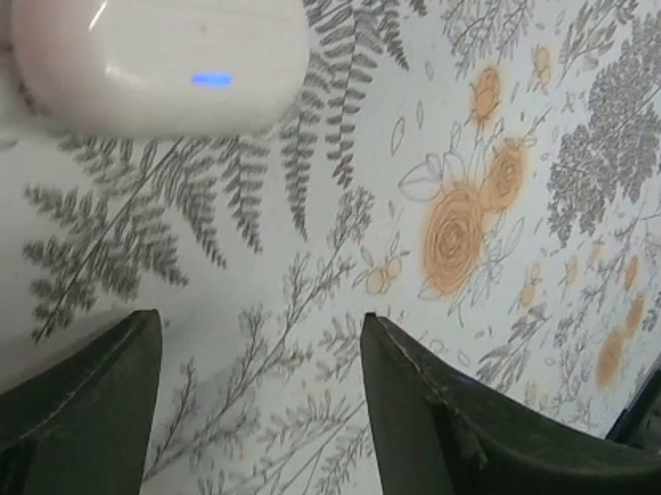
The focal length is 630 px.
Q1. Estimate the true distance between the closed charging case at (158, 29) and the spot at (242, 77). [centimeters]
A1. 2.1 cm

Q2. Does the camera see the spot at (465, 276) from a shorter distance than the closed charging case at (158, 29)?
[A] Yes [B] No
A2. B

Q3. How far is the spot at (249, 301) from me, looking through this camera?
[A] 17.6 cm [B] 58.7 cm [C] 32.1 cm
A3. A

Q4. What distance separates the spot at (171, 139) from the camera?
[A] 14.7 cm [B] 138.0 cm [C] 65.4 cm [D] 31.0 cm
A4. A

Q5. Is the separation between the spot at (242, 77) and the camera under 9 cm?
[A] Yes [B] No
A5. B

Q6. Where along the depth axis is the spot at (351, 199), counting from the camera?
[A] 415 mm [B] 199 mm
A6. B

